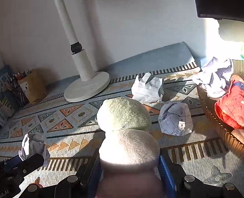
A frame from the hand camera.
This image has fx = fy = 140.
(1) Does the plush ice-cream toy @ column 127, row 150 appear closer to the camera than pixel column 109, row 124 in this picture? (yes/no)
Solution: Yes
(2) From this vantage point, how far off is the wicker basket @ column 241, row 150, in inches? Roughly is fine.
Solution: About 3 in
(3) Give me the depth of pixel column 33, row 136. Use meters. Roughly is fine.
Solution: About 0.18 m
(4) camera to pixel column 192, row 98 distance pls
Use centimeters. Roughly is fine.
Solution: About 27 cm
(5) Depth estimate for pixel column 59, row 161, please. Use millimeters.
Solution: About 225 mm
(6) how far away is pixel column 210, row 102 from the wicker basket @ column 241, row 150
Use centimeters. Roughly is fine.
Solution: About 9 cm
